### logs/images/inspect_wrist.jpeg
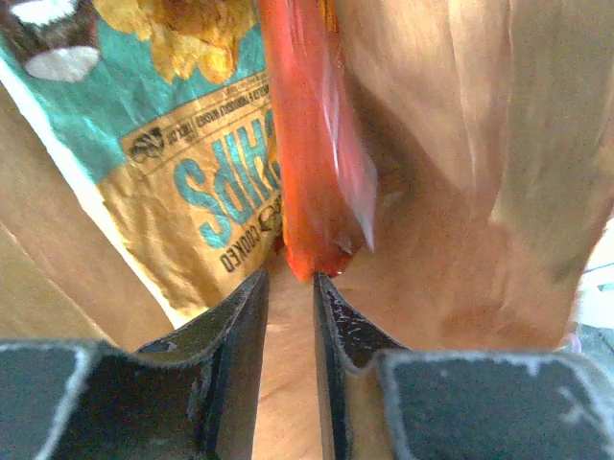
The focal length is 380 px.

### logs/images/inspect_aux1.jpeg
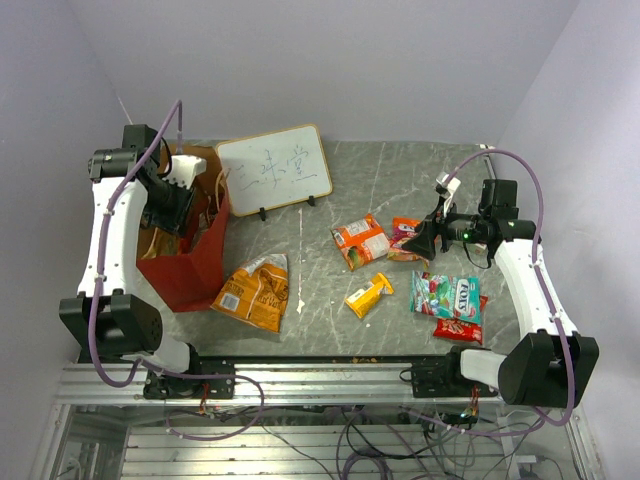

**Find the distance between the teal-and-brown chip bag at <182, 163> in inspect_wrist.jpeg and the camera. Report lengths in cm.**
17.8

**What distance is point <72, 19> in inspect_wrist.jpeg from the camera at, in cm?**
13.0

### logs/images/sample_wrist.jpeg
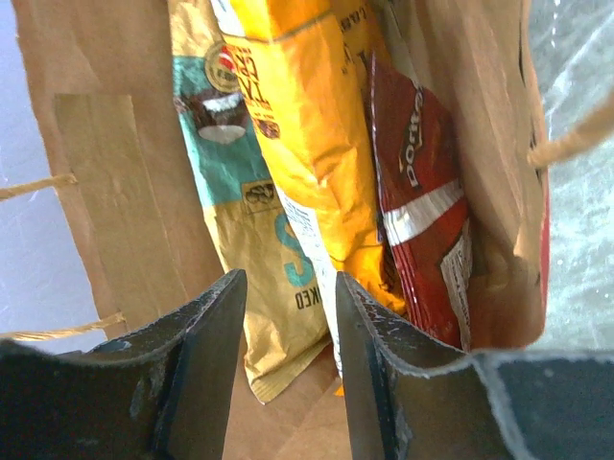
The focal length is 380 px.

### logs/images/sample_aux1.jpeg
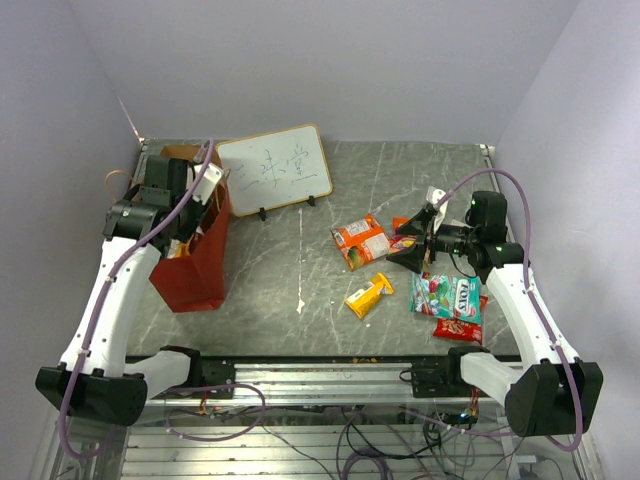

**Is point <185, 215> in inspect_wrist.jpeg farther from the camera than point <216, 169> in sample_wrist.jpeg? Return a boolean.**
False

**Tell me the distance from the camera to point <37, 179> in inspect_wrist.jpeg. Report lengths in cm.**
15.0

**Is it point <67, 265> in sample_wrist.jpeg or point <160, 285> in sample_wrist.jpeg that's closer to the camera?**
point <160, 285> in sample_wrist.jpeg

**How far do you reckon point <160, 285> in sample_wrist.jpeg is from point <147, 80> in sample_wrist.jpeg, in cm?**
11.9

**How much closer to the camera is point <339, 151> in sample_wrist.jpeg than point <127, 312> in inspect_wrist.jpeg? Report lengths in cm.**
3.7

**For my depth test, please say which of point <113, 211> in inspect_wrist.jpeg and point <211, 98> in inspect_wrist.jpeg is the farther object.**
point <211, 98> in inspect_wrist.jpeg

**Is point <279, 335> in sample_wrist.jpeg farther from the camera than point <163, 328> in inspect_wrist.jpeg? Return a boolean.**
True

